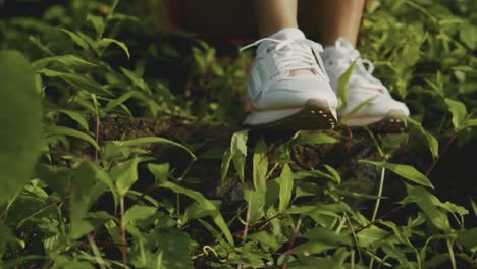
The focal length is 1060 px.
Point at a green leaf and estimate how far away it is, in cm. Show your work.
Pixel: (404, 172)
Endpoints: (359, 160), (433, 186)
Span in the image = sqrt((433 - 359)**2 + (186 - 160)**2) = 78 px
Physical span ~ 8.5 cm
Depth = focal length * physical span / span in the image = 1060 * 8.5 / 78 = 115.5 cm
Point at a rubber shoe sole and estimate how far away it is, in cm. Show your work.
Pixel: (296, 117)
Endpoints: (244, 122), (335, 114)
Span in the image = sqrt((335 - 244)**2 + (122 - 114)**2) = 91 px
Physical span ~ 10.6 cm
Depth = focal length * physical span / span in the image = 1060 * 10.6 / 91 = 123.5 cm
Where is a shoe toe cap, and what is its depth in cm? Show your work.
Pixel: (296, 94)
Endpoints: (256, 100), (332, 91)
Span in the image = sqrt((332 - 256)**2 + (100 - 91)**2) = 77 px
Physical span ~ 8.9 cm
Depth = focal length * physical span / span in the image = 1060 * 8.9 / 77 = 122.5 cm
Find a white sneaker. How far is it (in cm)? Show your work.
Pixel: (289, 85)
Endpoints: (275, 34), (303, 128)
Span in the image = sqrt((303 - 275)**2 + (128 - 34)**2) = 98 px
Physical span ~ 11.7 cm
Depth = focal length * physical span / span in the image = 1060 * 11.7 / 98 = 126.6 cm
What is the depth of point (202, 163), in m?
1.261
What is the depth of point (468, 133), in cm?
130.2
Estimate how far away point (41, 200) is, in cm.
110.6
